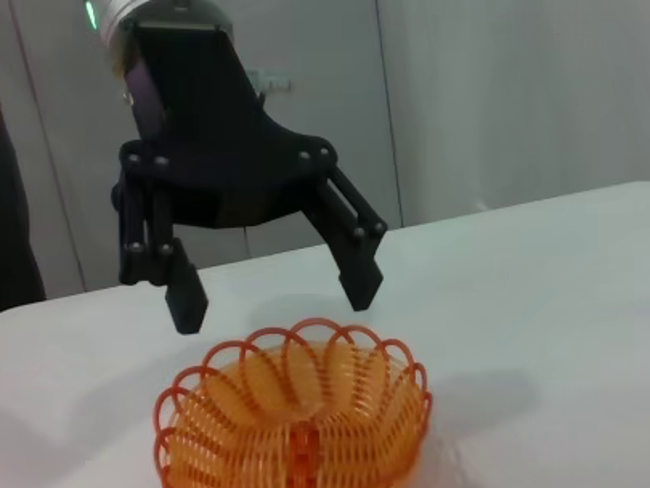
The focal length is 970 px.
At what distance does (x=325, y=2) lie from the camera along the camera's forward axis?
1.949m

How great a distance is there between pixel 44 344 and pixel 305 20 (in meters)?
1.342

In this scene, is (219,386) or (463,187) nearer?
(219,386)

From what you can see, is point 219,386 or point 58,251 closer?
point 219,386

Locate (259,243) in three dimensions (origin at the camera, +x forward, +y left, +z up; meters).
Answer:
(2.152, 0.144, 0.002)

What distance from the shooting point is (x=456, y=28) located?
5.023 ft

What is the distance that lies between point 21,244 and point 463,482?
1144 millimetres

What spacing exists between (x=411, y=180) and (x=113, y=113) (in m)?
0.611

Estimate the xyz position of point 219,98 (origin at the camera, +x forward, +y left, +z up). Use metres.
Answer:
(0.458, 0.049, 0.068)

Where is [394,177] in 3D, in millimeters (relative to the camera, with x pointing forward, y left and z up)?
(2117, -151, 146)

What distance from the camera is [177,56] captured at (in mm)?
468

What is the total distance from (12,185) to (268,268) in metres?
0.776

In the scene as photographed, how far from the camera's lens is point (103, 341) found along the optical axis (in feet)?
2.388

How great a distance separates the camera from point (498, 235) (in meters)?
0.834

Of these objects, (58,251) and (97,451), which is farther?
(58,251)

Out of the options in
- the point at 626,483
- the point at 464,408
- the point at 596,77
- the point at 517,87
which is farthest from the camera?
the point at 517,87

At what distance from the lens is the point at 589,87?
111.6 centimetres

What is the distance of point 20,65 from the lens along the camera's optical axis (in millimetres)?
1912

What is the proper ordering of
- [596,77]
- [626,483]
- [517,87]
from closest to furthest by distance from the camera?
[626,483]
[596,77]
[517,87]

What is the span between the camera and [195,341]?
2.332 ft

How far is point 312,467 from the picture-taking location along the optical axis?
1.674 feet

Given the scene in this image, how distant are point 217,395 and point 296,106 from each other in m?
1.524

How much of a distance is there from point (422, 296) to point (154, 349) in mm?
200
